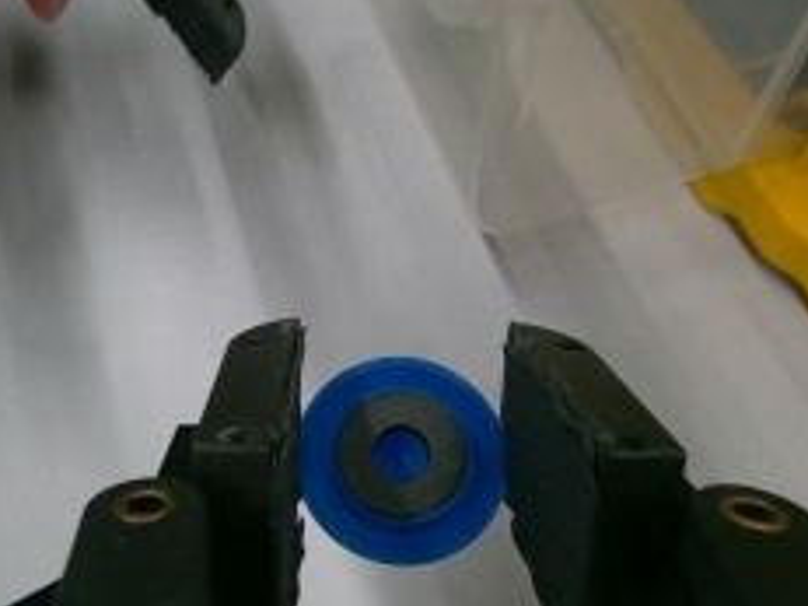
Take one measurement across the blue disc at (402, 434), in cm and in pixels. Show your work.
Physical size ≈ 2.3 cm
Endpoints: (402, 359), (402, 562)
Size in pixels = 562 - 359 = 203 px
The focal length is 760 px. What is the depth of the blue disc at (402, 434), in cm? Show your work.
Depth = focal length × physical size / size in pixels = 760 × 2.3 / 203 = 8.6 cm
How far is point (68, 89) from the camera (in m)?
0.254
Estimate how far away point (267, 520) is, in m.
0.070
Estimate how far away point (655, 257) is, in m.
0.212
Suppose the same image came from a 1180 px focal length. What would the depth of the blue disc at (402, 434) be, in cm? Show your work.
Depth = focal length × physical size / size in pixels = 1180 × 2.3 / 203 = 13.4 cm
